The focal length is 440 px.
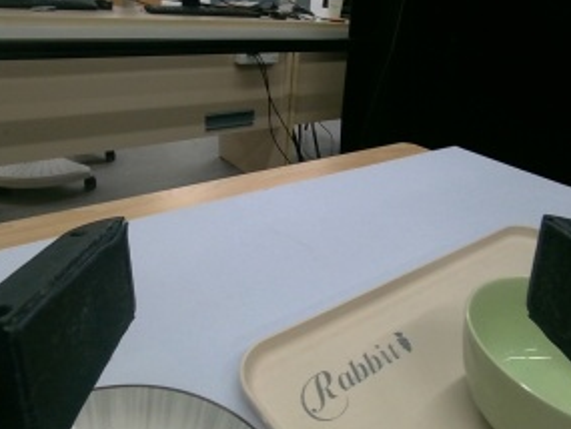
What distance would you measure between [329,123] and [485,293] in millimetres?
1812

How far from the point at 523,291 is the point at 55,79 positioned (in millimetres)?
1319

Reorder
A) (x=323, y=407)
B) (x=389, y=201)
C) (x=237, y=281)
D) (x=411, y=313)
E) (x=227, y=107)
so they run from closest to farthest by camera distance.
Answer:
(x=323, y=407) < (x=411, y=313) < (x=237, y=281) < (x=389, y=201) < (x=227, y=107)

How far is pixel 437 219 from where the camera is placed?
0.503m

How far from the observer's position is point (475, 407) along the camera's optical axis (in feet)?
0.886

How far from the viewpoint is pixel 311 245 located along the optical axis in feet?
1.422

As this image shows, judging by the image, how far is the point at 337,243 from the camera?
44.0 cm

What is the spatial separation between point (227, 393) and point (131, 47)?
956mm

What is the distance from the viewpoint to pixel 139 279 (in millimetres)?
364

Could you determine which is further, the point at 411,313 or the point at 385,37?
the point at 385,37

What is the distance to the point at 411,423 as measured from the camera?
257 millimetres

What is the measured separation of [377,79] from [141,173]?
1115mm

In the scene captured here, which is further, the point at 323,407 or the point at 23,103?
the point at 23,103

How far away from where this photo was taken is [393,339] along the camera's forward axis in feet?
1.048

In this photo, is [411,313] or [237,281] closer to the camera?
[411,313]

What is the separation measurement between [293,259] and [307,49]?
104.8 centimetres

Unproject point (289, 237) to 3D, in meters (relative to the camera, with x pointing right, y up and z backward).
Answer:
(0.004, -0.023, -0.444)

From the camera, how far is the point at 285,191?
541mm

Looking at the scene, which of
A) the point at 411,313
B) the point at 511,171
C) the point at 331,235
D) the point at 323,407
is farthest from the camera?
the point at 511,171

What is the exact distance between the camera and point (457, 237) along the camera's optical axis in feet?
1.534

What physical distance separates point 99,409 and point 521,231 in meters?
0.439

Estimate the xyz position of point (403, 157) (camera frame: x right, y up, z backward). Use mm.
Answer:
(185, 90, -682)

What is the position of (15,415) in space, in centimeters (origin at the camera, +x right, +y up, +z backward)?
(-3.7, -2.8, -5.9)
